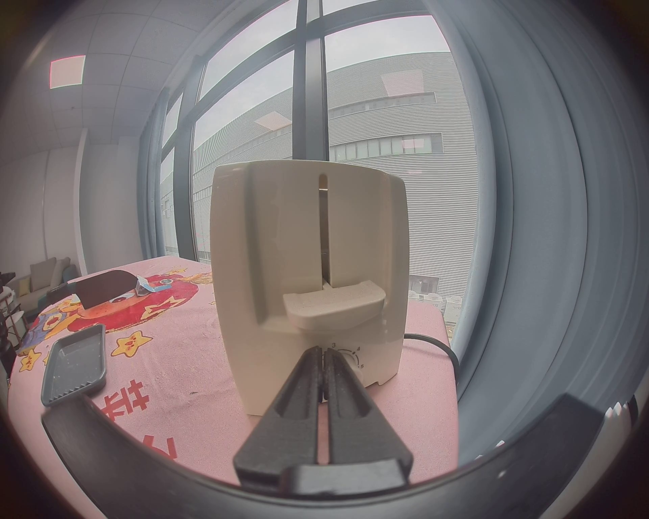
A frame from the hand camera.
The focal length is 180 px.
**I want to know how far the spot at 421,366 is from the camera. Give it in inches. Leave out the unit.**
5

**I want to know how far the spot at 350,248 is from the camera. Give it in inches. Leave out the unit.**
4

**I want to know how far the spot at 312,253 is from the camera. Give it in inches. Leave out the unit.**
3

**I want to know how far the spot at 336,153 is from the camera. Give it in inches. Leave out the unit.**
24

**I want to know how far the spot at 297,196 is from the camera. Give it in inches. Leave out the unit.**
3

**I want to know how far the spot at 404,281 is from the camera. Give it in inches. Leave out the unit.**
4

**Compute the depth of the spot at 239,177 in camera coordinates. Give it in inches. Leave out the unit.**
3

